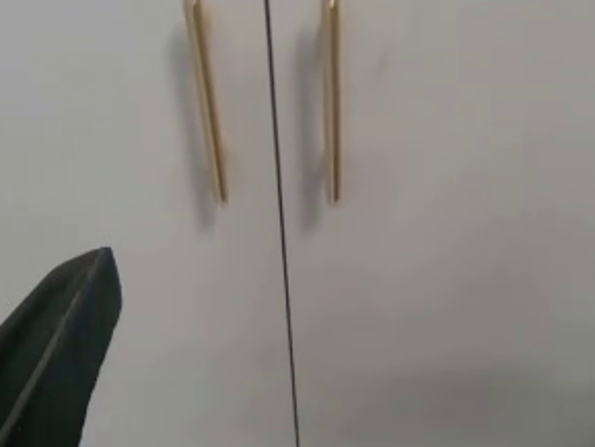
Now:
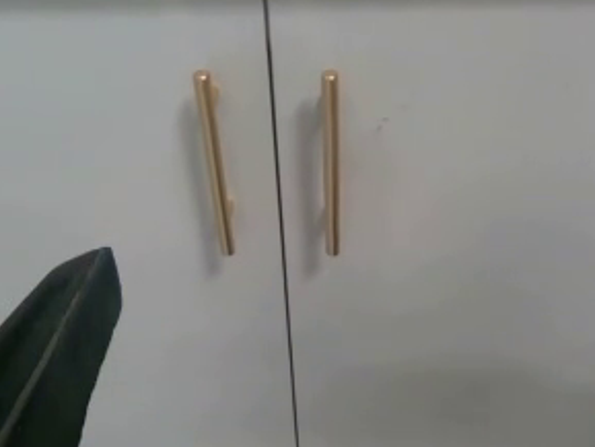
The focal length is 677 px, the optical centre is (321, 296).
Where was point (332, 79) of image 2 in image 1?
[332, 0]
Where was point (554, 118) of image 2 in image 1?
[571, 52]
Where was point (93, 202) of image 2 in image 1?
[78, 147]
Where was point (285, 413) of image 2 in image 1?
[283, 384]
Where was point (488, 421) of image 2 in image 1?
[496, 394]
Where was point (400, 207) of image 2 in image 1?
[405, 153]
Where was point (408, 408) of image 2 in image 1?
[412, 380]
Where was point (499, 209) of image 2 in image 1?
[510, 156]
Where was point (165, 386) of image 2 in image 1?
[157, 354]
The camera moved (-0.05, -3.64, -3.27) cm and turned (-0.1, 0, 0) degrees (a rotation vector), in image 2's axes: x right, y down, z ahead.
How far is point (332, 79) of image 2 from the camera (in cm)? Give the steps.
Same point in image 1: (332, 0)
Lens distortion: small
With the camera's turn undone = (332, 0) rotated by (0.1, 0, 0) degrees = (332, -1)
Disparity in y = -1 - 79 = -80 px
Pixels from centre = -1 - 296 = -297 px
Depth = (focal length * move down - pixels from centre * move ahead) / disparity = (677 * (-3.64) - (-297) * (-3.27)) / (-80) = (-2464.28 - 971.19) / (-80) = -3435.47 / (-80) = 42.9 cm
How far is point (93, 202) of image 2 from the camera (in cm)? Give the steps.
Same point in image 1: (78, 147)
Lens distortion: small
With the camera's turn undone = (78, 147) rotated by (0.1, 0, 0) degrees = (78, 146)
Disparity in y = 146 - 202 = -56 px
Pixels from centre = 146 - 296 = -150 px
Depth = (focal length * move down - pixels from centre * move ahead) / disparity = (677 * (-3.64) - (-150) * (-3.27)) / (-56) = (-2464.28 - 490.5) / (-56) = -2954.78 / (-56) = 52.8 cm
